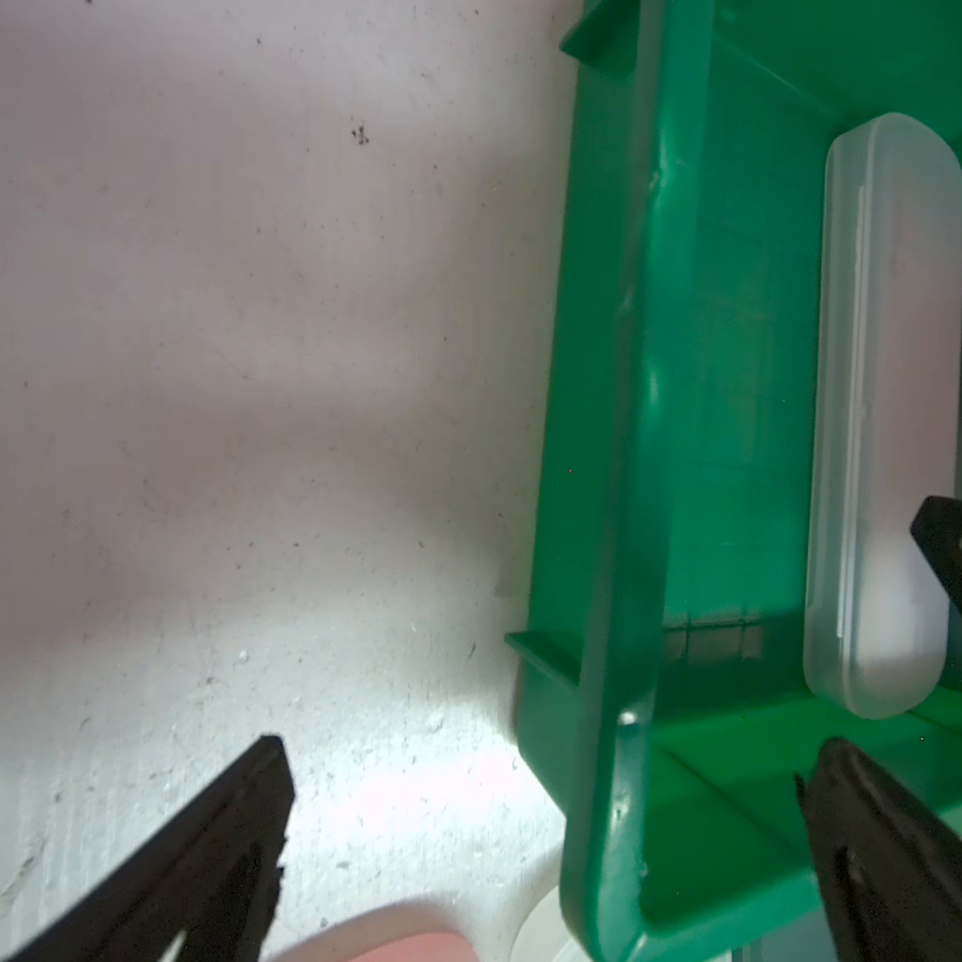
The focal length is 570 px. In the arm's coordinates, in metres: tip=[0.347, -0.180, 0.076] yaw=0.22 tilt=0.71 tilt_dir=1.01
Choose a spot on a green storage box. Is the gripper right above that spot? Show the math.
Green storage box: at (740, 50)
Going straight down, the gripper lands at: (423, 656)
Error right in the image ~ 0.109 m
Error up in the image ~ 0.179 m
Image right, in the arm's axes = (cos(yaw), sin(yaw)) = (cos(0.22), sin(0.22)) = (0.976, 0.218)
Image up, in the arm's axes = (-sin(yaw), cos(yaw)) = (-0.218, 0.976)
Move = error right * image right + error up * image up = 0.109 * (0.976, 0.218) + 0.179 * (-0.218, 0.976) = (0.067, 0.198) m
Target = tip + move = (0.347, -0.180) + (0.067, 0.198) = (0.414, 0.018) m
Length of the move = sqrt(0.067**2 + 0.198**2) = 0.209 m
Lined up (within 0.02 m)? 0.209 >= 0.02, so no
